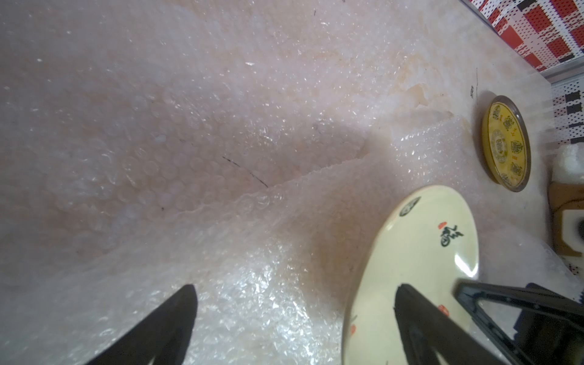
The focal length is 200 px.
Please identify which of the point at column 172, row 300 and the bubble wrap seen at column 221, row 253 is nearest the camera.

Should be the point at column 172, row 300.

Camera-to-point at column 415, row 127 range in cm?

Roughly 25.9 cm.

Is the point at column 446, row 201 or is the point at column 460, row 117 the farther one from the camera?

Probably the point at column 460, row 117.

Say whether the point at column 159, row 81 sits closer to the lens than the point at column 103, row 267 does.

no

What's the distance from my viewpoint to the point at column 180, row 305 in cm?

It's 8.3 cm away.

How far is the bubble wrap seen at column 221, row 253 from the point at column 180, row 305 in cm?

Roughly 6.7 cm.

